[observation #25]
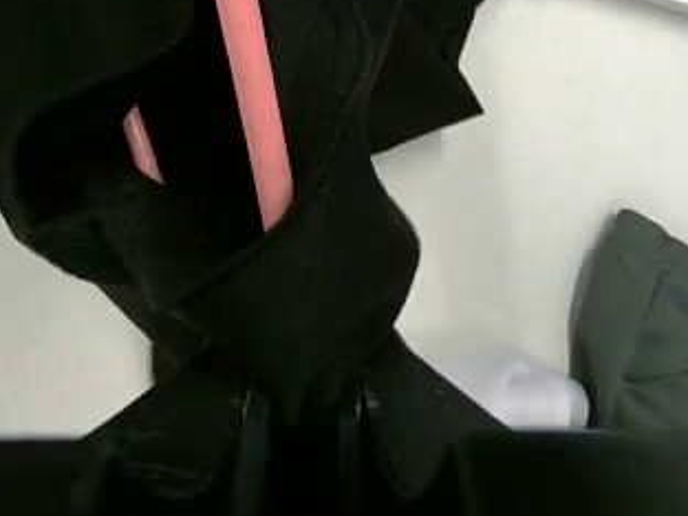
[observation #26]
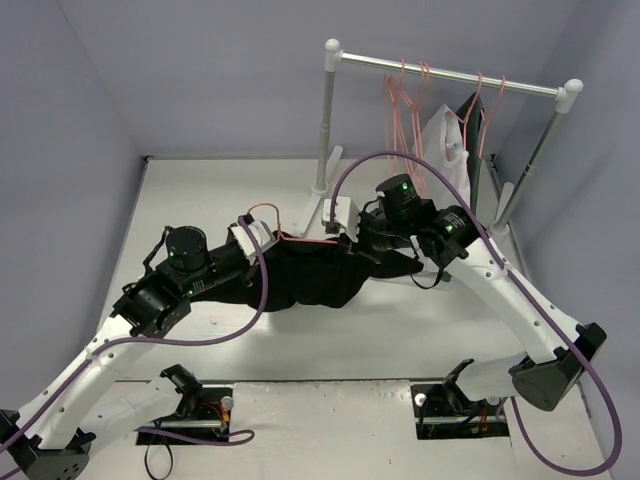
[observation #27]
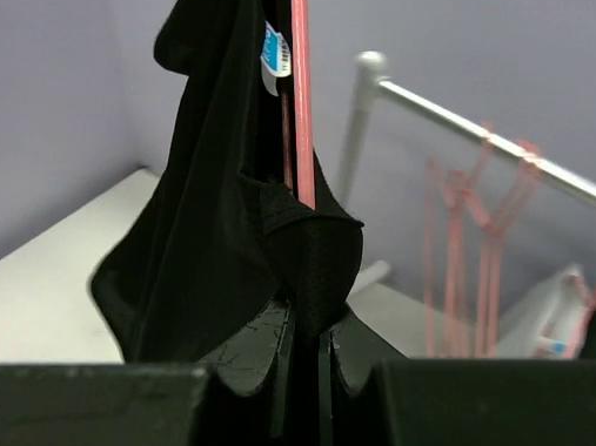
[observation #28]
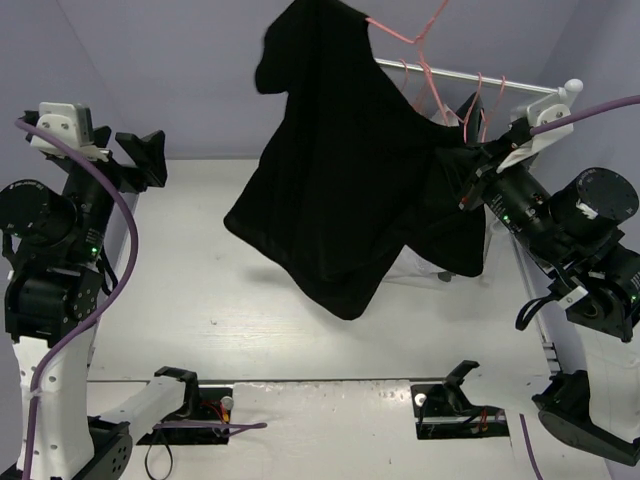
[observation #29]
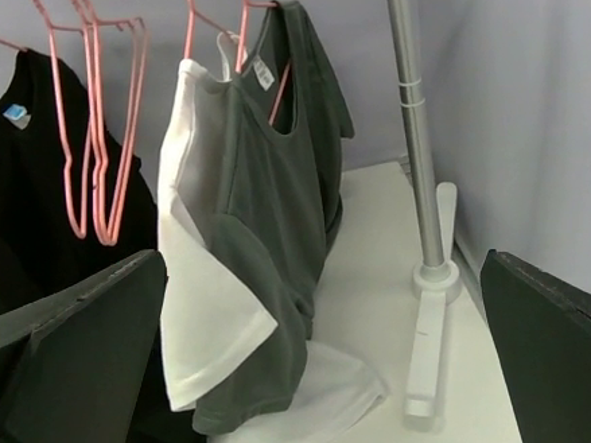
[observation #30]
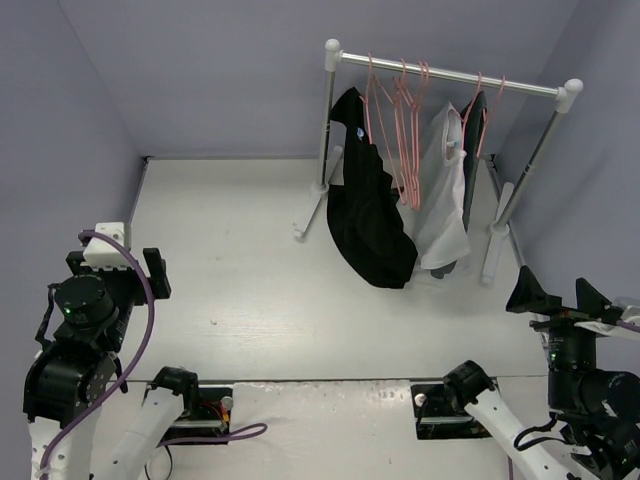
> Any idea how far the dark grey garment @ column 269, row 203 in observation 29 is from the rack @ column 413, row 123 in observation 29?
16.1 cm
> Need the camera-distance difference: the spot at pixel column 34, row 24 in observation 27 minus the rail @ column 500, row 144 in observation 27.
36.2 cm
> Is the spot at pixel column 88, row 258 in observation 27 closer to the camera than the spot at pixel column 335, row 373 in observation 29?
no
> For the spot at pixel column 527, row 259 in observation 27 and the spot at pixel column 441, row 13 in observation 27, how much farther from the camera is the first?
14.4 cm
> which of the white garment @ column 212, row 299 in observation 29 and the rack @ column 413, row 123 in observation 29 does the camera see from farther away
the rack
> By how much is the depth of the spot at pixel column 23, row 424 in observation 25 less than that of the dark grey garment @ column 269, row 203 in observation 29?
6.6 cm
